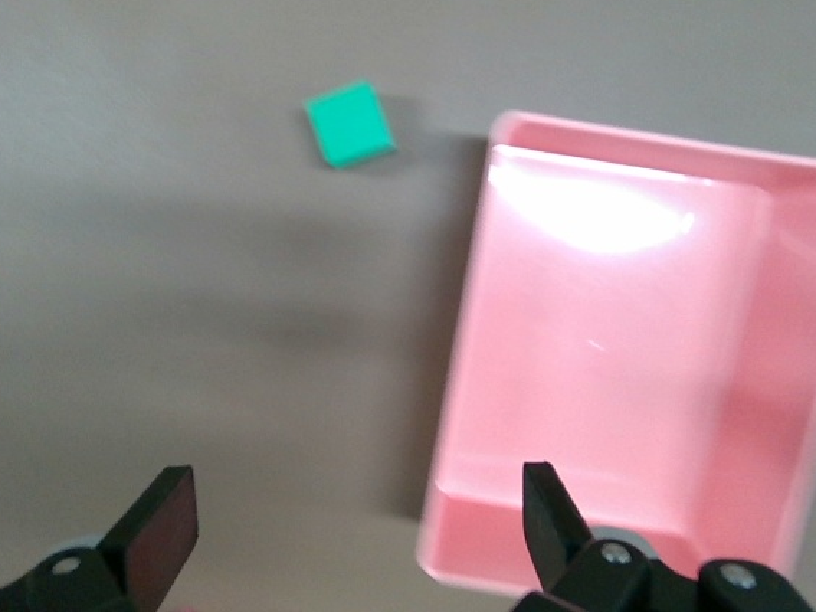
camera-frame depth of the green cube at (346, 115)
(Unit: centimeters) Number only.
39.7
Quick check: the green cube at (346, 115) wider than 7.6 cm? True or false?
False.
